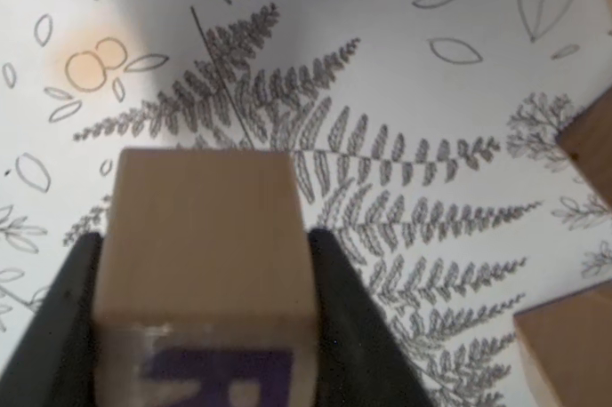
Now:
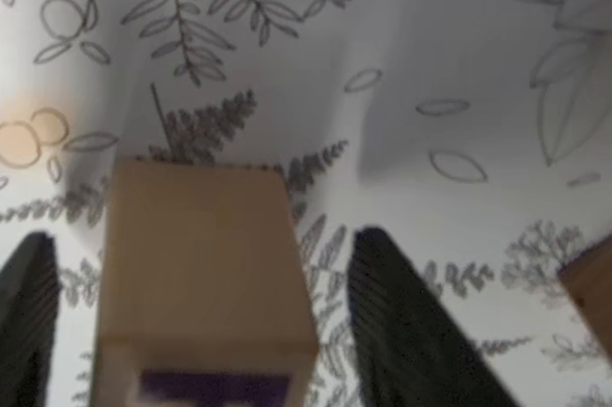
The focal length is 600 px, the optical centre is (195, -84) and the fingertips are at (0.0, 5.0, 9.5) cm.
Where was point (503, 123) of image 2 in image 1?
[489, 8]
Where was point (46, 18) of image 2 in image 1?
out of view
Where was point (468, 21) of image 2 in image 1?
out of view
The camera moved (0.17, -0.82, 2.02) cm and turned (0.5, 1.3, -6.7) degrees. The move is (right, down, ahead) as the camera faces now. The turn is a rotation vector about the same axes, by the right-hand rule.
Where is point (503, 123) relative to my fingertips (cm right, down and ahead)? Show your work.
In image 1: (489, 8)
Lens distortion: small
Without the rotation = (489, 8) rotated by (-0.5, -1.3, 6.7) degrees = (460, 45)
Shift in y = 45 − 123 = -78 px
Pixels from centre = 45 − (-84) = 129 px
Depth = (focal length × move down − pixels from centre × move ahead) / shift = (600 × (-0.82) − 129 × 2.02) / (-78) = (-492 − 260.58) / (-78) = -752.58 / (-78) = 9.6 cm
Right of the camera ≈ 4.9 cm
Down from the camera ≈ 3.1 cm
Offset = (right, down, depth) − fingertips = (4.9, 3.1, 9.6) − (0.0, 5.0, 9.5) = (4.9, -1.9, 0.1) cm
Between the fingers? maybe
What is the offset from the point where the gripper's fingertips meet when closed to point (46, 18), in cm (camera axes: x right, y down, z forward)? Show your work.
In image 1: out of view, so can't triangulate
Estimated depth ≈ 9.1 cm
Right of the camera ≈ -2.3 cm
Down from the camera ≈ 1.4 cm
Offset = (right, down, depth) − fingertips = (-2.3, 1.4, 9.1) − (0.0, 5.0, 9.5) = (-2.3, -3.6, -0.4) cm
Between the fingers? no
